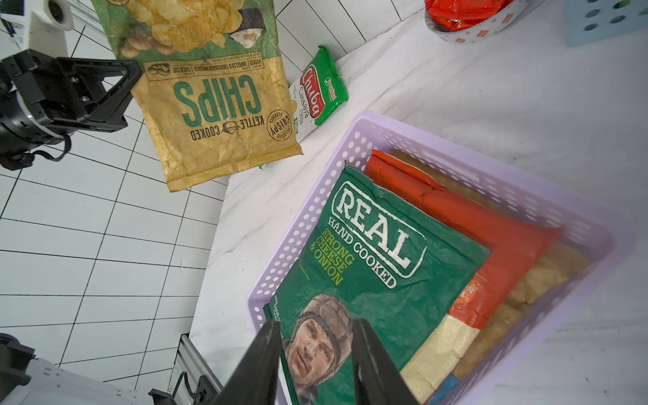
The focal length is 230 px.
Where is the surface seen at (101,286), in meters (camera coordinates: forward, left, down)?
(0.585, 0.553, 0.202)

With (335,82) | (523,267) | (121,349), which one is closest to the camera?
(523,267)

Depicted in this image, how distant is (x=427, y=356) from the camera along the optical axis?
204mm

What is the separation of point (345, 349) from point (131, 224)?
672mm

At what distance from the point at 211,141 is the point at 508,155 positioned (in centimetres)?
35.1

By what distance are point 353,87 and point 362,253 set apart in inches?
12.91

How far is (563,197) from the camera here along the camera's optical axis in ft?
0.494

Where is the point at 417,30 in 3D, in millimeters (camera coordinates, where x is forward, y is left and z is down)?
(373, -169, -264)

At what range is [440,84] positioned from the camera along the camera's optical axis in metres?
0.320

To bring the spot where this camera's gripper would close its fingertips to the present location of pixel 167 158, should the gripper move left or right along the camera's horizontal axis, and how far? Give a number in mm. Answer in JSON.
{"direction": "left", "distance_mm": 185}

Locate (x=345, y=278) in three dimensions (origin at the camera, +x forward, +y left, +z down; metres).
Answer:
(0.273, -0.036, 0.085)

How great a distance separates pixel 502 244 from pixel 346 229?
0.156 metres

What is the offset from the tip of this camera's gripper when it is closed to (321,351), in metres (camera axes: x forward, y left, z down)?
(0.172, -0.006, 0.113)

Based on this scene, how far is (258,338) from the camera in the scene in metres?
0.080

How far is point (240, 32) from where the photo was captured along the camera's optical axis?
297mm

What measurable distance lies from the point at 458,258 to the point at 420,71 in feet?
0.924

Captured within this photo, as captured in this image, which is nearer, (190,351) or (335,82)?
(335,82)

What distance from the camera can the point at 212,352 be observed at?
0.567 metres

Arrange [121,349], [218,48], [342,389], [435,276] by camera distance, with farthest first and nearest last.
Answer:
[121,349] > [218,48] > [342,389] > [435,276]

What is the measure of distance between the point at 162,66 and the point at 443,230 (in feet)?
1.157

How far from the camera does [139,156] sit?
2.134 feet

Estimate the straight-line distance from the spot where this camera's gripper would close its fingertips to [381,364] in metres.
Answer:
0.033

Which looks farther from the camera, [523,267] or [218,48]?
[218,48]

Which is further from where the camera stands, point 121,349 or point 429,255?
point 121,349

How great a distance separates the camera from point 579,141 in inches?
8.17

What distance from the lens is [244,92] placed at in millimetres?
309

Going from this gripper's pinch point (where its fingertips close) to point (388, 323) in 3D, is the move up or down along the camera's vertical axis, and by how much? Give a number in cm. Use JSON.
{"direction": "down", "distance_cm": 6.3}
